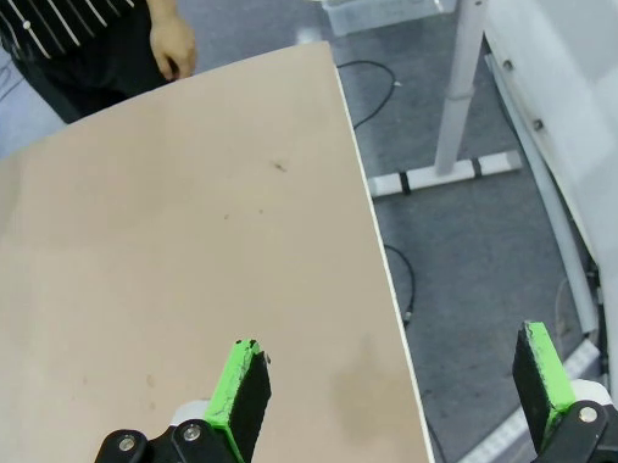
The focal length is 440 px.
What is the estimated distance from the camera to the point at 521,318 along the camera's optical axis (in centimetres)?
110.0

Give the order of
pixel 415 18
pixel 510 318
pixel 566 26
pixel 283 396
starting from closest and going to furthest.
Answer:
1. pixel 283 396
2. pixel 566 26
3. pixel 510 318
4. pixel 415 18

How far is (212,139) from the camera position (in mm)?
428

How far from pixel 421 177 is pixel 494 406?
2.269ft

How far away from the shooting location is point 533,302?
110.5cm

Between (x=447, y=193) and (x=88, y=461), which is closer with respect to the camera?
(x=88, y=461)

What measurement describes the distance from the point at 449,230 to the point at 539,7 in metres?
0.701

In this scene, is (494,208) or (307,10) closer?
(494,208)

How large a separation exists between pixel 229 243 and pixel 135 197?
0.385 feet

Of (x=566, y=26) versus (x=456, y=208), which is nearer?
(x=566, y=26)

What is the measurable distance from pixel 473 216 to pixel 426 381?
0.489 meters

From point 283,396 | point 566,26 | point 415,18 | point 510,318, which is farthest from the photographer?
point 415,18

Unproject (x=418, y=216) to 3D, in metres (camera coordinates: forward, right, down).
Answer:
(1.251, 0.316, -0.044)

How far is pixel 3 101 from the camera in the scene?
1.888 m

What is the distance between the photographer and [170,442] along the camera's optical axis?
0.296ft

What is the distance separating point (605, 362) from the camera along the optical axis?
964 millimetres

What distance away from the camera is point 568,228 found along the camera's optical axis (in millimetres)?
1115

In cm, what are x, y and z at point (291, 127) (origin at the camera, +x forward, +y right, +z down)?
(41.6, -1.7, -9.9)

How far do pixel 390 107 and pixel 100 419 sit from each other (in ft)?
4.240

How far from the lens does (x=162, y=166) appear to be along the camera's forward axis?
42.9 centimetres

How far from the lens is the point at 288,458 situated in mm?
330

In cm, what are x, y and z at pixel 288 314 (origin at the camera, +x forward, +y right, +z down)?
(36.5, -1.8, 6.9)

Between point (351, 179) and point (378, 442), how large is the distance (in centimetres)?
22.5
